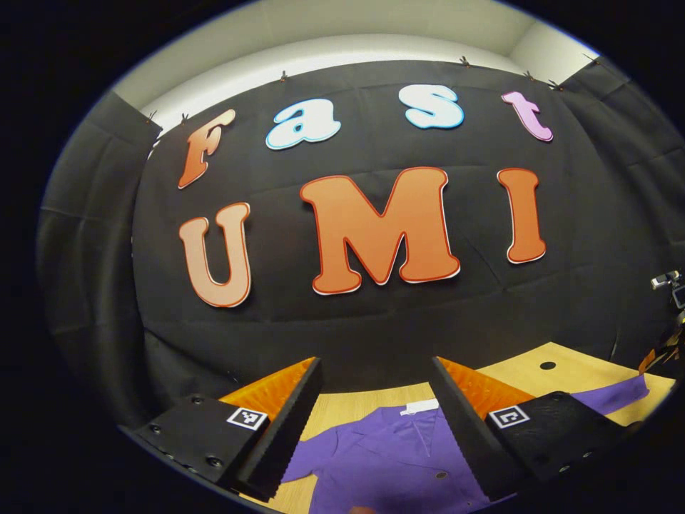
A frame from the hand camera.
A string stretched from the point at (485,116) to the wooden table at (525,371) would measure 98.7 cm.
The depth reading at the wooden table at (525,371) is 46.4 cm.
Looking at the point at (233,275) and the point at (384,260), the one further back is the point at (233,275).
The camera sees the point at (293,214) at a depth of 62.7 cm.
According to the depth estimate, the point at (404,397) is 56.3 cm from the camera.
